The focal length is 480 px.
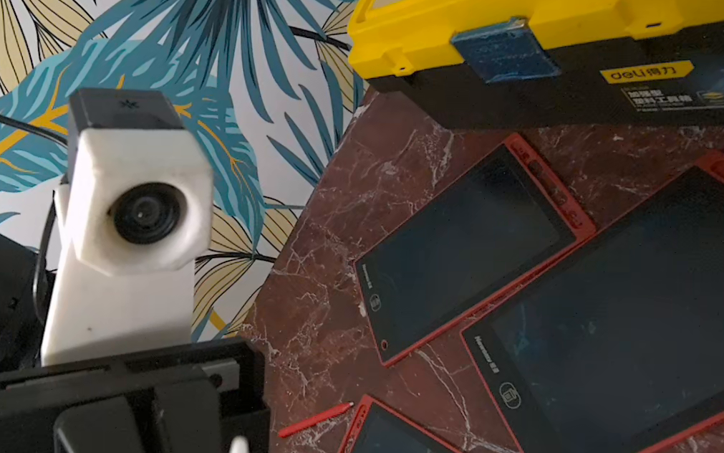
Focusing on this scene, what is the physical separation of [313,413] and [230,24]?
522 mm

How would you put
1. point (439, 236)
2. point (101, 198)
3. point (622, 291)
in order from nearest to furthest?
1. point (101, 198)
2. point (622, 291)
3. point (439, 236)

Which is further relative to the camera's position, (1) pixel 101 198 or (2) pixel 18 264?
(2) pixel 18 264

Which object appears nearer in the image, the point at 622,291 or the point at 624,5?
the point at 624,5

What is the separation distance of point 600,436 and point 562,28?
0.849 ft

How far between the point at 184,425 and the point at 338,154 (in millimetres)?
660

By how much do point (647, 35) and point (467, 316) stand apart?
24.5 cm

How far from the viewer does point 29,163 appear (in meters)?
0.550

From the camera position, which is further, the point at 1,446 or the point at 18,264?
the point at 18,264

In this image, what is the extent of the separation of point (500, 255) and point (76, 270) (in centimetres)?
42.8

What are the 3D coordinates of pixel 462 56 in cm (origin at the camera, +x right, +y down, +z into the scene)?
(7.5, -13.1, 44.1)

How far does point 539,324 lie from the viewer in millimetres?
446

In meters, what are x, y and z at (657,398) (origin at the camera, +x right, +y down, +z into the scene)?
(0.182, 0.105, 0.377)

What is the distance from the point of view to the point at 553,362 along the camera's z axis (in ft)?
1.401

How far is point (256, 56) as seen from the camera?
735 millimetres

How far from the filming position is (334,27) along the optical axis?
0.817m

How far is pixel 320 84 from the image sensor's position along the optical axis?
0.817 m

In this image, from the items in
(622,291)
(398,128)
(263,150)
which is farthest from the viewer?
(263,150)

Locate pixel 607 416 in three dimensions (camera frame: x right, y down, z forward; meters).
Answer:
(0.159, 0.122, 0.388)

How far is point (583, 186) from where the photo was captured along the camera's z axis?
48.6 centimetres

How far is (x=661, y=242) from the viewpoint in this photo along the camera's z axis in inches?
16.63

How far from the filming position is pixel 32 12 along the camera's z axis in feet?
1.735

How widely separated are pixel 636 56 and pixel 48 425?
0.400 m
